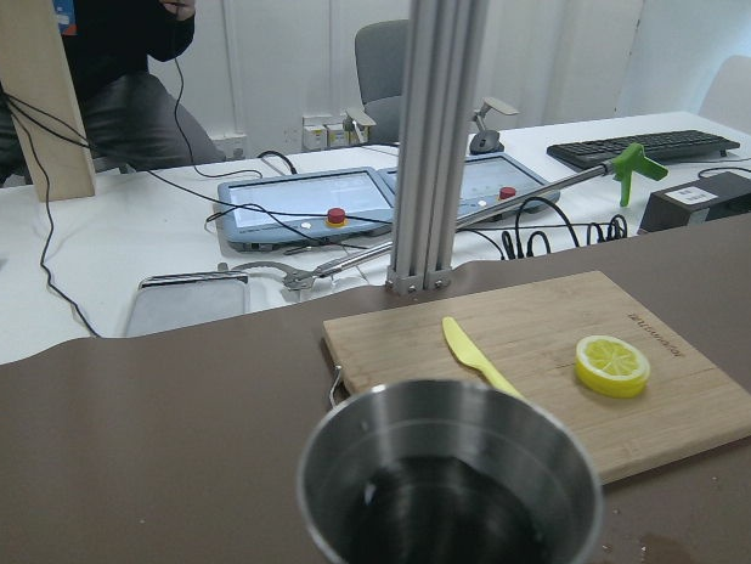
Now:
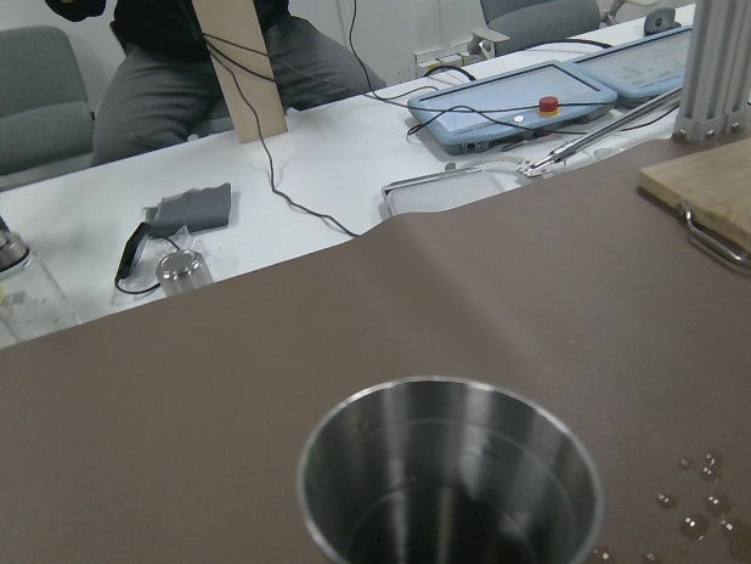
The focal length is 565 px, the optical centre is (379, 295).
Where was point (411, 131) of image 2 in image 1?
[211, 218]
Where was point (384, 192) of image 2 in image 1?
[141, 286]
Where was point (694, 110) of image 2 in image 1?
[397, 264]
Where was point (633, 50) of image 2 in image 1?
hidden
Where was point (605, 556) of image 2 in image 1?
out of view
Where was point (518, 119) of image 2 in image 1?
[305, 226]
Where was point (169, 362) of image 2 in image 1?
out of view
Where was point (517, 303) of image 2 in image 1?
[128, 462]
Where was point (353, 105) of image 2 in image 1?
[174, 176]
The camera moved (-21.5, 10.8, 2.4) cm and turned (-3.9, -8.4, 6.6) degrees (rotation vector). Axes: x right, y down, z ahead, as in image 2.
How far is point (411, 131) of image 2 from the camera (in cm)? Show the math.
Match in image 1: (211, 218)
Lens distortion: small
Corrected for the turn = (211, 218) rotated by (3.9, 8.4, -6.6) degrees = (287, 196)
Shift in x = 287 - 411 = -124 px
Pixels from centre = 287 - 379 = -92 px
Depth = (focal length × move right - pixels from centre × move ahead) / shift = (565 × (-21.5) - (-92) × 2.4) / (-124) = (-12147.5 - (-220.8)) / (-124) = -11926.7 / (-124) = 96.2 cm
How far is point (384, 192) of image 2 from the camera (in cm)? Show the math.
Match in image 1: (141, 286)
Lens distortion: small
Corrected for the turn = (141, 286) rotated by (3.9, 8.4, -6.6) degrees = (231, 270)
Shift in x = 231 - 384 = -153 px
Pixels from centre = 231 - 379 = -148 px
Depth = (focal length × move right - pixels from centre × move ahead) / shift = (565 × (-21.5) - (-148) × 2.4) / (-153) = (-12147.5 - (-355.2)) / (-153) = -11792.3 / (-153) = 77.1 cm
